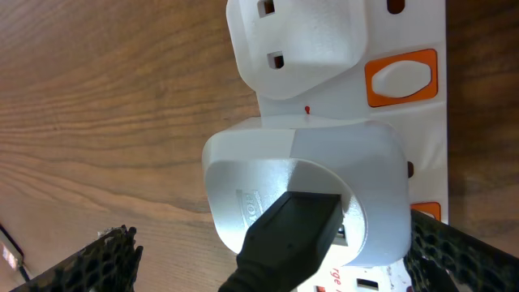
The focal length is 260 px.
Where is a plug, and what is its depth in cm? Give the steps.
Location: (300, 37)
Endpoints: (234, 49), (365, 49)
Apparent size = 365 - 234 = 131 px
True size ≈ 4.7 cm
Depth = focal length * true size / apparent size = 260 * 4.7 / 131 = 9.3 cm
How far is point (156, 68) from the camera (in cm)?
16.4
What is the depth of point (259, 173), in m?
0.078
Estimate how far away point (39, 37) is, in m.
0.210
